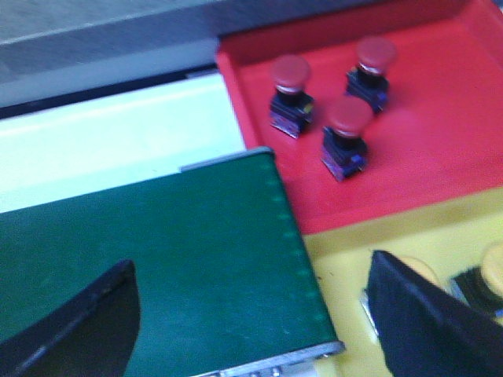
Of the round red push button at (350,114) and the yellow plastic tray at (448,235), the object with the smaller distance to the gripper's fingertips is the round red push button.
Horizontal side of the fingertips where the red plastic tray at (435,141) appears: right
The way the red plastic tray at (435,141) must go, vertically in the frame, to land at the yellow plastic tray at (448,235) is down.
